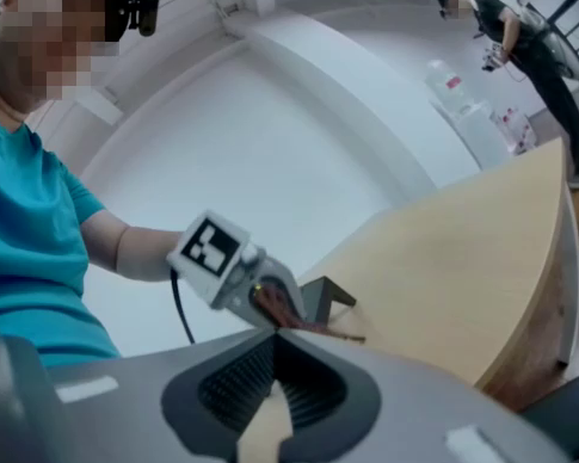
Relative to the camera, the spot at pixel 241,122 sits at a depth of 114.3 cm.
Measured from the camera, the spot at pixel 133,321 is 96.5 cm away.
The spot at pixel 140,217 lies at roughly 104.9 cm from the camera.
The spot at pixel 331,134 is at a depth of 115.5 cm.
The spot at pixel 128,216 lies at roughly 104.5 cm from the camera.
